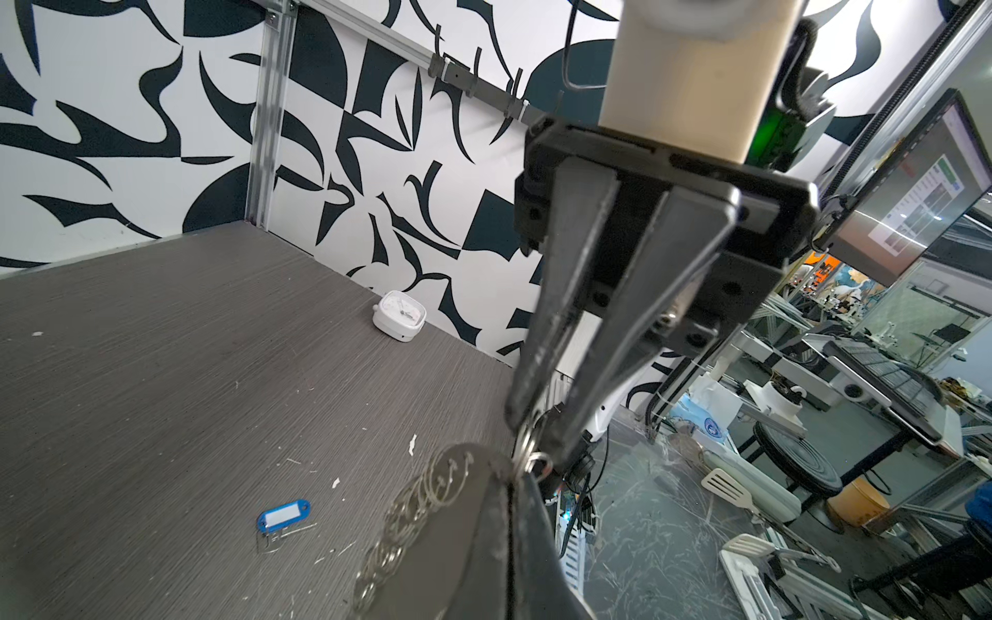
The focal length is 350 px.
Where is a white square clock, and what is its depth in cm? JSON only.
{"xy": [399, 316], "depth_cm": 67.9}
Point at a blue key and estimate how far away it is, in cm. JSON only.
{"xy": [283, 517], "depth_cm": 36.9}
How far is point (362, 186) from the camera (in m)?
0.762
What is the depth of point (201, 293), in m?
0.563
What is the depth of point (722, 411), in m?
0.833
